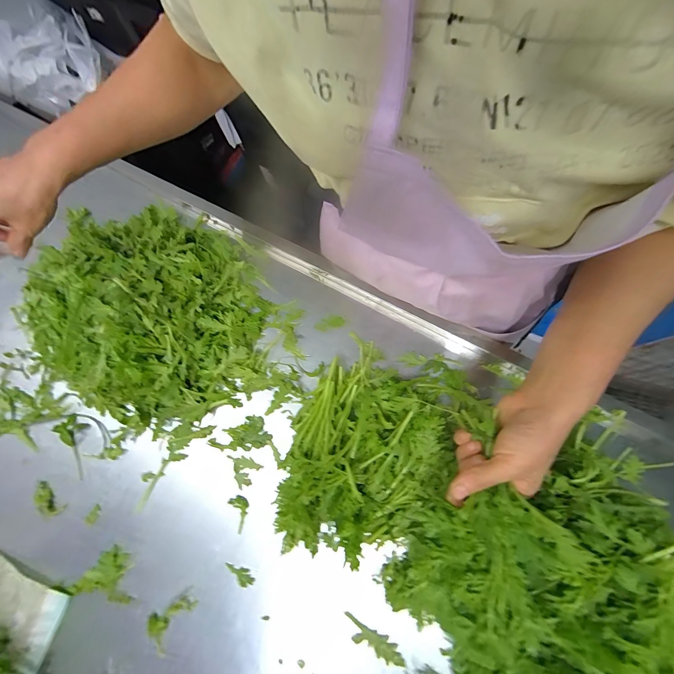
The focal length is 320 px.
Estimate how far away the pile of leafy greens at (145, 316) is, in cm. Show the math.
Edges: (17, 310), (271, 310)
True span ~ 34.9 cm
Apparent span = 271 - 17 = 254 px
Distance from the camera = focal length * true span / apparent span = 320 * 34.9 / 254 = 44.0 cm
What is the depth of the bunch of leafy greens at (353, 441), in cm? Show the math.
Edges: (359, 343), (359, 559)
True span ~ 25.0 cm
Apparent span = 559 - 343 = 216 px
Distance from the camera = focal length * true span / apparent span = 320 * 25.0 / 216 = 37.0 cm
